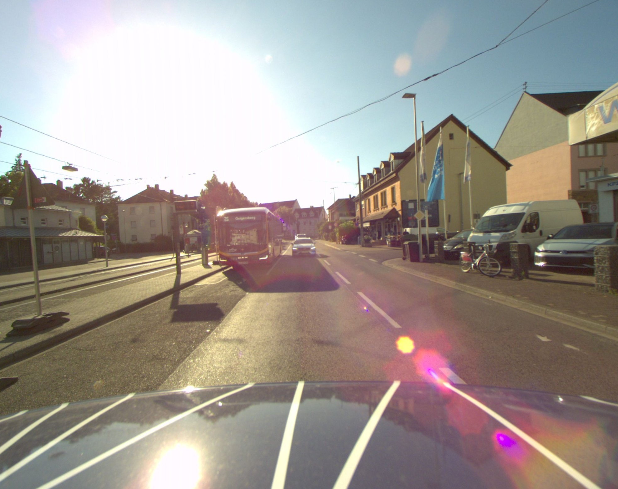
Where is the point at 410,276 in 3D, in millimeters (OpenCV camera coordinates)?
(4012, 1275, 11398)

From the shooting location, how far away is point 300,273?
42.7 feet

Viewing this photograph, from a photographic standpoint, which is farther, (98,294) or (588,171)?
(588,171)

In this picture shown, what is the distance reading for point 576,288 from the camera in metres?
7.42

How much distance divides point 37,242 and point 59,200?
39776 millimetres

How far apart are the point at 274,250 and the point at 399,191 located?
17548mm

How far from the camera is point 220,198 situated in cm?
5403

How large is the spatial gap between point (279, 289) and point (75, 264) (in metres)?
27.5

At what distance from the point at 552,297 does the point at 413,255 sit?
25.8ft

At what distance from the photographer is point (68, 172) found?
11.4 metres

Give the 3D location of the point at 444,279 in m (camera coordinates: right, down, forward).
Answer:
(4.55, 1.17, 9.73)

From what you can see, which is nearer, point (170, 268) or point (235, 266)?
point (235, 266)

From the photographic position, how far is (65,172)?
11200mm

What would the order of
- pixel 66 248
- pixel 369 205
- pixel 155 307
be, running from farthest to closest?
1. pixel 369 205
2. pixel 66 248
3. pixel 155 307

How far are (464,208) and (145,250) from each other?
158 feet

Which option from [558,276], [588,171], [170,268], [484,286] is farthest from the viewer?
[588,171]

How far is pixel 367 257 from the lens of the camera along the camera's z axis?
20327mm

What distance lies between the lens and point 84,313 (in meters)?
6.58

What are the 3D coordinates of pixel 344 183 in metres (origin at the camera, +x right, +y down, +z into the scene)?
(3.53, -6.16, 28.60)

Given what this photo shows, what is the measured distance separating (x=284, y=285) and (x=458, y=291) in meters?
5.35

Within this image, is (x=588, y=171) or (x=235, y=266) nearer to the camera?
(x=235, y=266)

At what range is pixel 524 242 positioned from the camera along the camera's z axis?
10.6 m

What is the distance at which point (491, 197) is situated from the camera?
29.6 m
